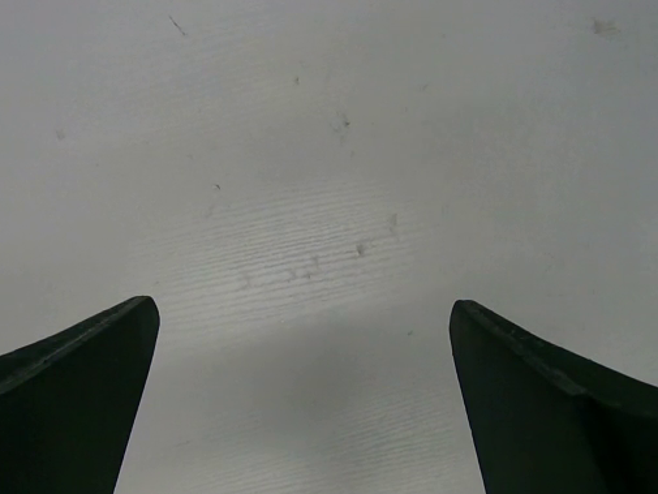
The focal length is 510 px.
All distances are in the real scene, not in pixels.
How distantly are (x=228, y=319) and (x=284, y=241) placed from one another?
6.2cm

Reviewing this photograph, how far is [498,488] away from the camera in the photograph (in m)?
0.112

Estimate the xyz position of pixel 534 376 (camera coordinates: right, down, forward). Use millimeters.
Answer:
(38, 24, 94)

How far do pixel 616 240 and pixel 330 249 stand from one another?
19.1cm

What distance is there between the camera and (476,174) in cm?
34.1

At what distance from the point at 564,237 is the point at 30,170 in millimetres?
358

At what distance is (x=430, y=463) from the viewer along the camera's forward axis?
32.1cm

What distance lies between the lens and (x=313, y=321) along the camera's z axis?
32.8 cm

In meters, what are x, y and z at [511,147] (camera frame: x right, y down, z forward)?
(0.123, -0.067, 0.344)

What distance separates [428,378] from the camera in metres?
0.326

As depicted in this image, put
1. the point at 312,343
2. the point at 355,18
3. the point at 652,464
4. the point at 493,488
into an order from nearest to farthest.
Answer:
the point at 652,464, the point at 493,488, the point at 312,343, the point at 355,18

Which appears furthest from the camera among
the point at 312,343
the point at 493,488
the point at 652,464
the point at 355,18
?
the point at 355,18

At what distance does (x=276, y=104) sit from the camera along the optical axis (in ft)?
1.125

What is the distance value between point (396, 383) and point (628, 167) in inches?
8.41

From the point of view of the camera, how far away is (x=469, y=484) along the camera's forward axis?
320 mm

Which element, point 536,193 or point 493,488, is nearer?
point 493,488

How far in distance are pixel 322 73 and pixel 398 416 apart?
0.232 meters

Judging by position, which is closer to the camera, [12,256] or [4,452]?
[4,452]

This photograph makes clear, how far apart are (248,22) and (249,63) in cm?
2.9

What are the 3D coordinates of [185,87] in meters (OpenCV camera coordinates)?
(-0.097, -0.107, 0.342)

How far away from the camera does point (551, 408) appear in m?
0.088

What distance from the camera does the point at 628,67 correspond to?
1.154 feet

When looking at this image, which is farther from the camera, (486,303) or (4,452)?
(486,303)
